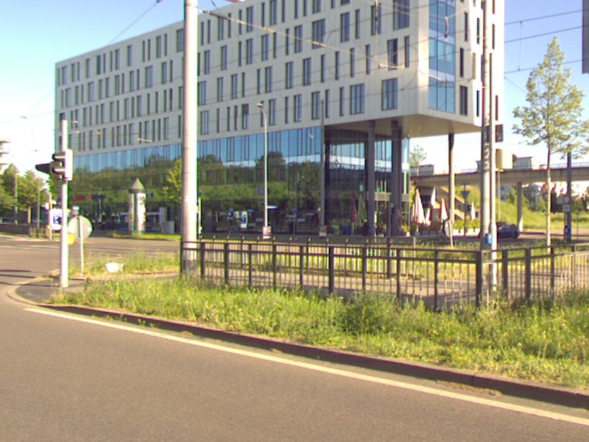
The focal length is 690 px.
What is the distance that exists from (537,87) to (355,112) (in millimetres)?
43474

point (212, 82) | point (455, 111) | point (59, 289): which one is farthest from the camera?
point (212, 82)

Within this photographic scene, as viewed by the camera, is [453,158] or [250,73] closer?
[453,158]

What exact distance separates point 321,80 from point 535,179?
25.9m

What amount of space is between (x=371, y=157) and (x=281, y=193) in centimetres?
1274

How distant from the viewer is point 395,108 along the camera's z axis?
60088 mm

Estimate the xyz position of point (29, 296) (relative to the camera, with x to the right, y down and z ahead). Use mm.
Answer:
(-4920, 1374, 13931)

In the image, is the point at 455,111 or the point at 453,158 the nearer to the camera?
the point at 455,111

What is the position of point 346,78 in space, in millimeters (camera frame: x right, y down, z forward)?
(5054, -13117, 65037)

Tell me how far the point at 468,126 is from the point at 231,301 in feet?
189

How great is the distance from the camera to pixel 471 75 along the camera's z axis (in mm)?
64285

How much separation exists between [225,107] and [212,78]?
4377mm

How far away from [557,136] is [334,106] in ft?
148

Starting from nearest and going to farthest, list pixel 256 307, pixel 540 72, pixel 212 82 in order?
pixel 256 307
pixel 540 72
pixel 212 82

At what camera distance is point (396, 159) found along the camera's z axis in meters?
63.1

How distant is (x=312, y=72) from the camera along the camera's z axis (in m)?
68.6

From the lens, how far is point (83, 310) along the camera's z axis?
11065mm

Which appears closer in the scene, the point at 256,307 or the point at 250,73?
the point at 256,307

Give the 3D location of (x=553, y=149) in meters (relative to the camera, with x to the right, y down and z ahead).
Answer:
(8.33, -2.25, 21.10)

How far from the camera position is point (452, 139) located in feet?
234

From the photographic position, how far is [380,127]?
66.0 meters

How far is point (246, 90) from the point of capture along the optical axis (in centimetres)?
7675

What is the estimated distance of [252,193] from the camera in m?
76.0
